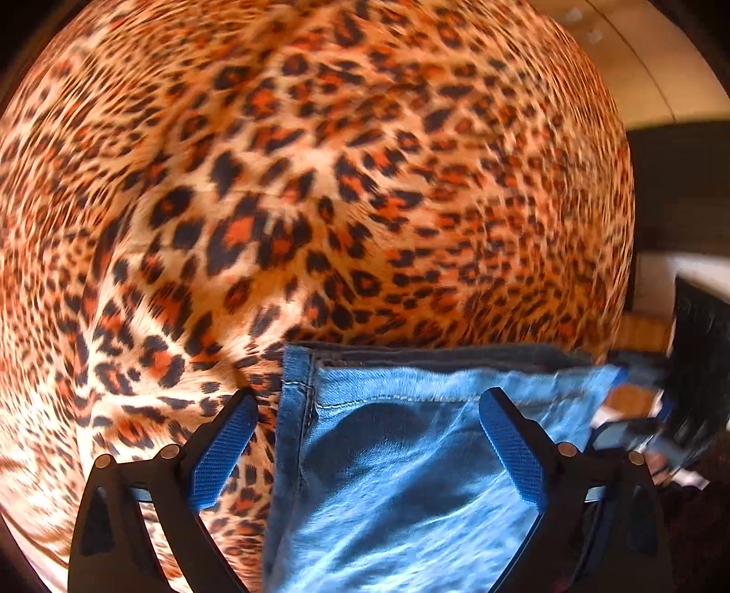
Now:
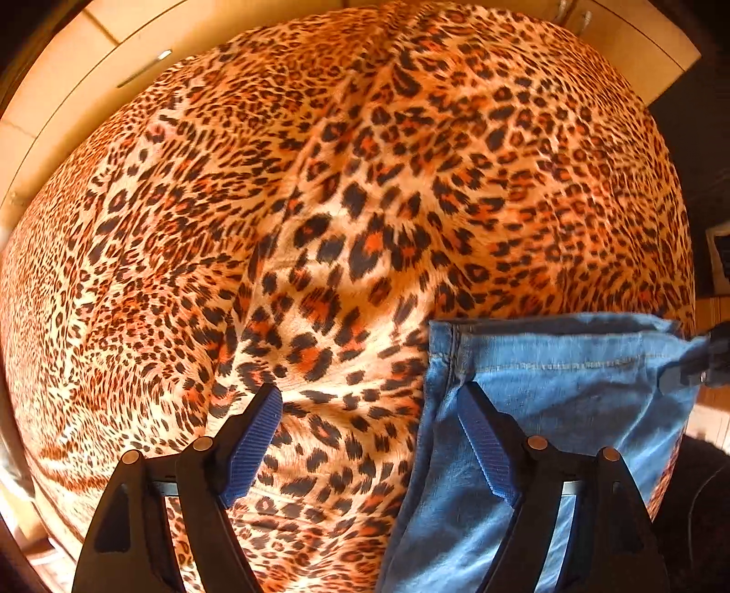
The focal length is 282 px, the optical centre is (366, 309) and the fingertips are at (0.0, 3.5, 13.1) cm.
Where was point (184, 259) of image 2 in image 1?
[51, 230]
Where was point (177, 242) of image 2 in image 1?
[47, 208]
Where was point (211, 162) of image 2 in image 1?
[96, 107]
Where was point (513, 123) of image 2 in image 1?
[465, 105]
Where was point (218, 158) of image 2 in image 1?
[104, 102]
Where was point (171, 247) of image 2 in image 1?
[42, 213]
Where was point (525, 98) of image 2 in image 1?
[493, 82]
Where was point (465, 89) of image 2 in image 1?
[420, 53]
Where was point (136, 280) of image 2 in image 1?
[13, 249]
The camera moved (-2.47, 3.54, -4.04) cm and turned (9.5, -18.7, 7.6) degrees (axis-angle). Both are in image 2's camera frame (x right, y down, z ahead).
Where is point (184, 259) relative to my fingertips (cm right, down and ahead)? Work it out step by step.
In image 1: (51, 230)
Lens distortion: too large to triangulate
Depth ≈ 19.9 cm
Right of the camera ≈ -15.4 cm
Down from the camera ≈ -4.2 cm
Offset = (right, down, depth) − fingertips = (-15.4, -4.2, 19.9) − (0.0, 3.5, 13.1) = (-15.4, -7.7, 6.8) cm
Between the fingers? no
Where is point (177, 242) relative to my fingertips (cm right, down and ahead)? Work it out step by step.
In image 1: (47, 208)
Lens distortion: too large to triangulate
Depth ≈ 19.9 cm
Right of the camera ≈ -16.4 cm
Down from the camera ≈ -5.8 cm
Offset = (right, down, depth) − fingertips = (-16.4, -5.8, 19.9) − (0.0, 3.5, 13.1) = (-16.4, -9.3, 6.8) cm
Between the fingers? no
